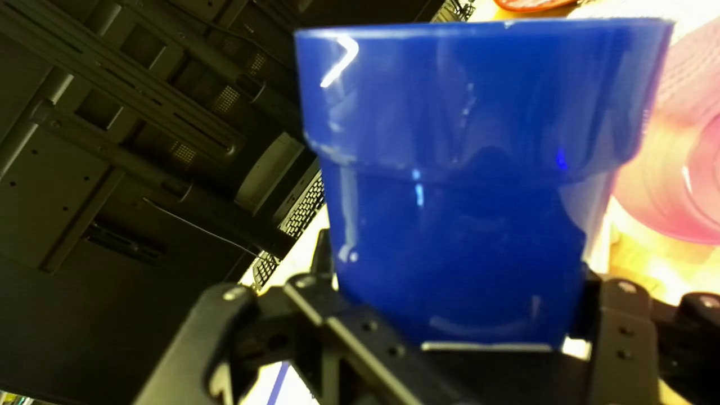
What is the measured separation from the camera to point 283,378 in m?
0.293

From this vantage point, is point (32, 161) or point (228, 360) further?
point (32, 161)

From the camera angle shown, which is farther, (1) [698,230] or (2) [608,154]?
(1) [698,230]

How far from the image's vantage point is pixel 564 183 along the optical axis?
8.7cm

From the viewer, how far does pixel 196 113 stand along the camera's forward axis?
821 mm

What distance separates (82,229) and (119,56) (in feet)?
1.170

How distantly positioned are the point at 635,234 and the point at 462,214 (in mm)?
191

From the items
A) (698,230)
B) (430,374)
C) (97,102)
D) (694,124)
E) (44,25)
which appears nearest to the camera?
(430,374)

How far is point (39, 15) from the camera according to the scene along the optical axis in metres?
0.660

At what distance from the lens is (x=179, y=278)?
3.228 ft

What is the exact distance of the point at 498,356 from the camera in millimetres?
93

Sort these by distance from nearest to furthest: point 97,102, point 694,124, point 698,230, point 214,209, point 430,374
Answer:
point 430,374 < point 698,230 < point 694,124 < point 97,102 < point 214,209

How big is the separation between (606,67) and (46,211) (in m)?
0.967

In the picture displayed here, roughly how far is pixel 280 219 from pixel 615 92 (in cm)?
100.6

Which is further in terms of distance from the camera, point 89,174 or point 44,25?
point 89,174

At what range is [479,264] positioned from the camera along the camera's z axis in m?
0.098

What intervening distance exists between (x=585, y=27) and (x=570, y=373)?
6.8 centimetres

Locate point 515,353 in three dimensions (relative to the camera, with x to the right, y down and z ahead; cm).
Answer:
(3.5, 3.4, 9.4)

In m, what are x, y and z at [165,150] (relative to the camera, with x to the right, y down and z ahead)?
(-0.400, -0.107, 0.847)

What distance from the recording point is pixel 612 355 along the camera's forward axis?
84mm

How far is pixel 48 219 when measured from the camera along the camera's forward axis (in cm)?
79.9

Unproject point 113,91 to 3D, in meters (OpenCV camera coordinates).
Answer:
(-0.442, -0.198, 0.740)

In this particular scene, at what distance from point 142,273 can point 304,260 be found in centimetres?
59.5
